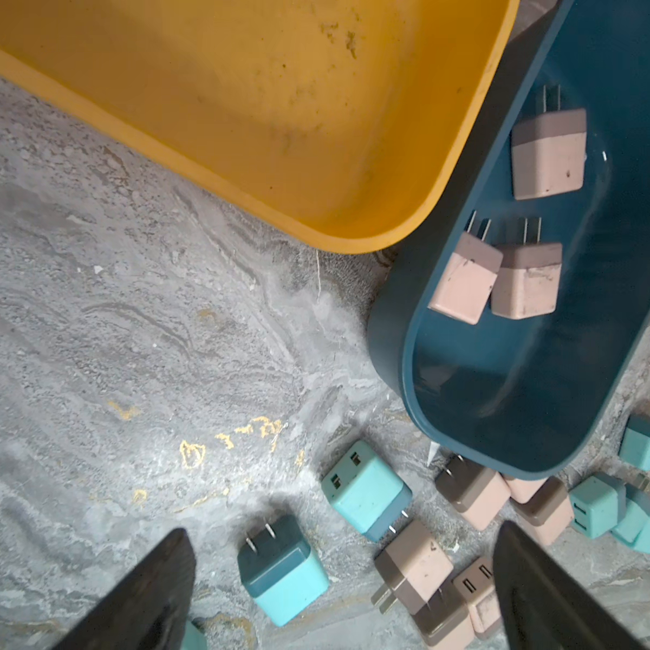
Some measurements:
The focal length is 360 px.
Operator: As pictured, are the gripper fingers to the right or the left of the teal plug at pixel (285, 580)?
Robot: Right.
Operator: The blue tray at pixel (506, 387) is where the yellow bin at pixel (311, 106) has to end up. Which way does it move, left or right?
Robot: Right.
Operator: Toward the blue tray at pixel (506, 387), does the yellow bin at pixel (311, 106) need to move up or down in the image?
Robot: Down.
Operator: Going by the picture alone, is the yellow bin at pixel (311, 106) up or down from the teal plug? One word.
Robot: Up.
